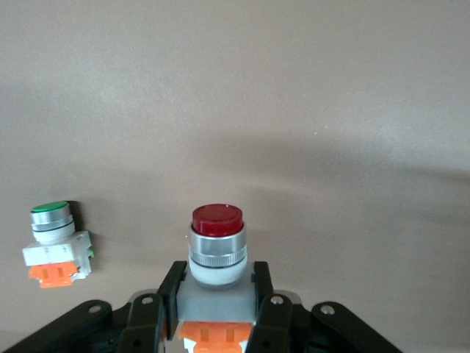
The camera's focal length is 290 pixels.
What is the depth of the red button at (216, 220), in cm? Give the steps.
Actual span ≈ 2.2 cm
Edge pixels: (192, 220), (241, 220)
Span in the image = 241 - 192 = 49 px
Distance = focal length * actual span / span in the image = 290 * 2.2 / 49 = 13.0 cm
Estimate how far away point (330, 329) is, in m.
0.099
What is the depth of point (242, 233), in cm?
13.1
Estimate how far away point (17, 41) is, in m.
0.210
